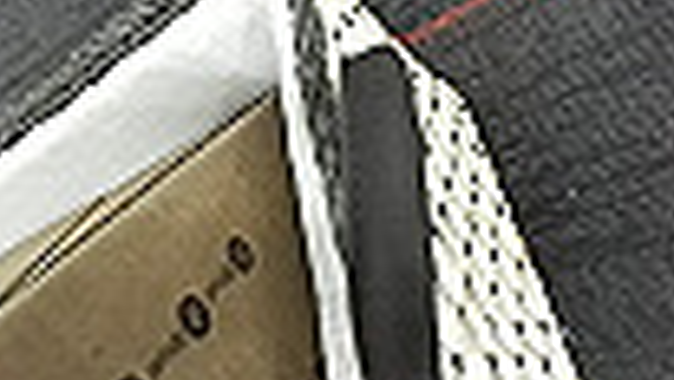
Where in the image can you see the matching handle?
(382, 226)

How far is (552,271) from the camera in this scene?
34.7cm

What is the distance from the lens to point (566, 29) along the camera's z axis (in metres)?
0.333

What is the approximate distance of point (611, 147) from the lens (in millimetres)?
329

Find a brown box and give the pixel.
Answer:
(121, 337)

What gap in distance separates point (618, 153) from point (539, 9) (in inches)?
3.75

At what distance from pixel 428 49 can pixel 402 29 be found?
0.023 meters

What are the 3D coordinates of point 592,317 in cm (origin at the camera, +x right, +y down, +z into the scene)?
(14.9, 7.4, 34.1)

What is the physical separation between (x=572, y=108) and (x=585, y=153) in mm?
28

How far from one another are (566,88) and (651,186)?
72 millimetres

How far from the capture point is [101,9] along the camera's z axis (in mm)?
479

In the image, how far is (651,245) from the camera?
325 millimetres

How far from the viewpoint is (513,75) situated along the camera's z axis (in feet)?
1.138

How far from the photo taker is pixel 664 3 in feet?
1.022

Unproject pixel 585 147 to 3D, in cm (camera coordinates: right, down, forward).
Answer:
(14.4, -2.5, 33.4)

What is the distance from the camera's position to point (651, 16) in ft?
1.032
